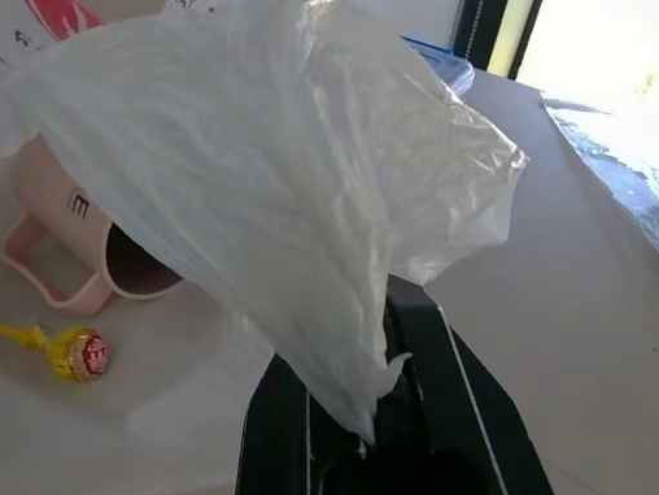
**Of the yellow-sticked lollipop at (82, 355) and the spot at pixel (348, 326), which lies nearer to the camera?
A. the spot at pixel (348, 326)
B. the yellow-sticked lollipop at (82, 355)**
A

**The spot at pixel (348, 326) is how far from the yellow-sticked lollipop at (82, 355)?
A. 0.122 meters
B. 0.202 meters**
B

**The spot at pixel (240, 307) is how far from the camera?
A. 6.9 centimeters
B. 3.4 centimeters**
A

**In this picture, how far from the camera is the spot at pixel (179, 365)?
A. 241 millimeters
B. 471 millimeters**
A

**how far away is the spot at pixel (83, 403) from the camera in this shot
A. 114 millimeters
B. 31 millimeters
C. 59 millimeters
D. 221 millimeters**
D

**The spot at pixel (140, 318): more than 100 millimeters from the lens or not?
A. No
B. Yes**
B

